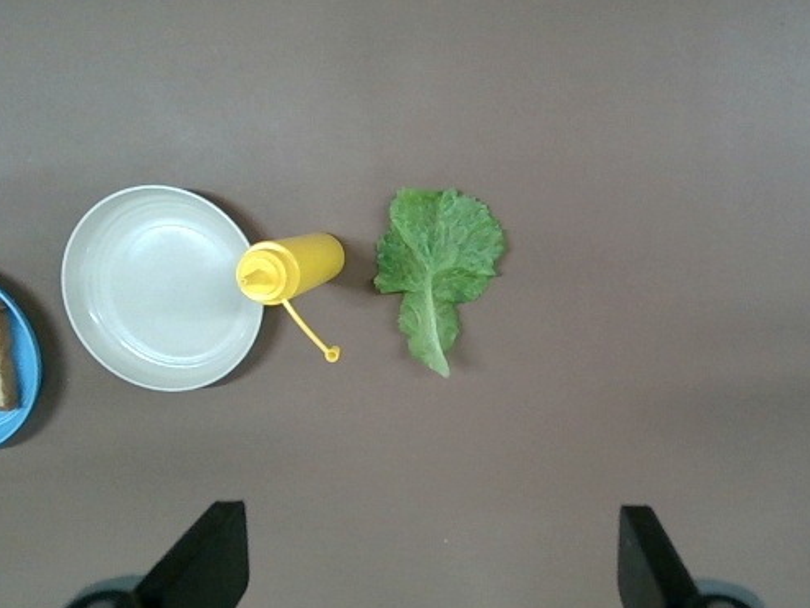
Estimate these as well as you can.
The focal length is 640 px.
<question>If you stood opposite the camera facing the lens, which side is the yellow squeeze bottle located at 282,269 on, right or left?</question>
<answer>right</answer>
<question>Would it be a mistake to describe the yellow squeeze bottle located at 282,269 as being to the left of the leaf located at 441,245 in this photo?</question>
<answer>no</answer>
